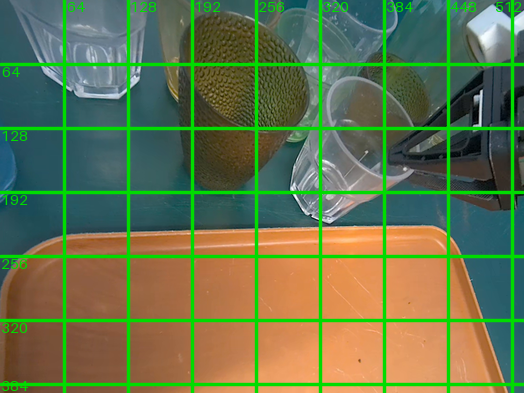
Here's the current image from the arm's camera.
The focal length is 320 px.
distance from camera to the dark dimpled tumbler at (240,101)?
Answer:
260 mm
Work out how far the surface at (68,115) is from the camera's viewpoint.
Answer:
263 mm
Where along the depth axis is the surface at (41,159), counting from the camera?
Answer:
242 mm
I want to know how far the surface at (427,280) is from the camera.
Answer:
291 mm
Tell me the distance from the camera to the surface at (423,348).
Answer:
254 mm
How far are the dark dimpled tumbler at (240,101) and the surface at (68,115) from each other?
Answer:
121 mm
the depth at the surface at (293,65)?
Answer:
219 mm
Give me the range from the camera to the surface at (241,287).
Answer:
234 mm
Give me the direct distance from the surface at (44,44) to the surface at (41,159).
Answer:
67 mm
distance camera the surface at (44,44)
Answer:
243 mm
